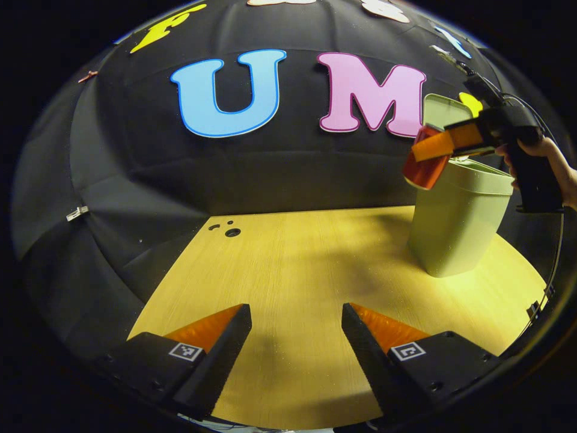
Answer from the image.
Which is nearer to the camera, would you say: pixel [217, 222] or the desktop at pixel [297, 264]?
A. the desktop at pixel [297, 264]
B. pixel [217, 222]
A
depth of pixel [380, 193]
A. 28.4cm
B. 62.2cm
B
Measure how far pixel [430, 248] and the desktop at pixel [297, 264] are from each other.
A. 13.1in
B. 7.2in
A
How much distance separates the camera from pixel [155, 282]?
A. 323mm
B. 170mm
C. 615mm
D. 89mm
C
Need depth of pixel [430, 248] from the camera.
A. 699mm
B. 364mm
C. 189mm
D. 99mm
B
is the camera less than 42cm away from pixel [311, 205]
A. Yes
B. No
B
